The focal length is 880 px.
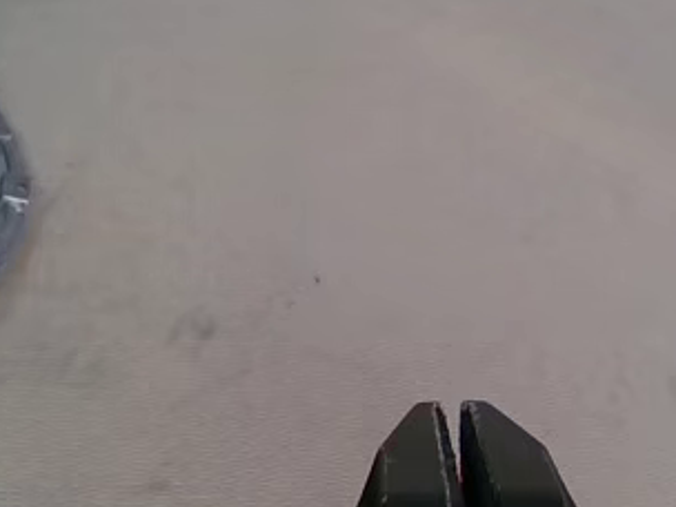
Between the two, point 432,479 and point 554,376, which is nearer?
point 432,479

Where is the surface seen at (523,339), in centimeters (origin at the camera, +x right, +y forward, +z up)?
(4.3, 20.2, -2.0)

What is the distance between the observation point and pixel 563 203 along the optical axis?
0.233 m

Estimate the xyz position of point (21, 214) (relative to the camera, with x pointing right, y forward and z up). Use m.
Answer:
(-0.065, 0.181, 0.008)

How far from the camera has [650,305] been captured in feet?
0.720

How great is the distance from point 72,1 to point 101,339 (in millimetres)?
97

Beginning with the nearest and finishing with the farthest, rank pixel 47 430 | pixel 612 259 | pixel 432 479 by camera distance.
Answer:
pixel 432 479 → pixel 47 430 → pixel 612 259

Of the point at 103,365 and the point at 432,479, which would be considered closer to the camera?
the point at 432,479

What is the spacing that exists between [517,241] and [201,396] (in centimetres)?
9.1

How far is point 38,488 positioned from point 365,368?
7.0 centimetres

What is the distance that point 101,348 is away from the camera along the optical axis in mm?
172

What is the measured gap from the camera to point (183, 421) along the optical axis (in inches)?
6.63

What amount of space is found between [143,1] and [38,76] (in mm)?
40

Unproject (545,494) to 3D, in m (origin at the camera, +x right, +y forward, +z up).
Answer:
(0.019, 0.078, -0.022)

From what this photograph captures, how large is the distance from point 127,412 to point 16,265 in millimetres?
38

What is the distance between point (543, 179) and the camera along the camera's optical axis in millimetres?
236

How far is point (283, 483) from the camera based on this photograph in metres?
0.166

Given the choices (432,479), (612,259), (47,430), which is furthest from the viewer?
(612,259)

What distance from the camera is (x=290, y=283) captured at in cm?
19.4

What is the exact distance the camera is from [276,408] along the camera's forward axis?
17.6cm

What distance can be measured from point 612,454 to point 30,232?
0.436 ft

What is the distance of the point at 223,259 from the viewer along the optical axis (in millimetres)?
193
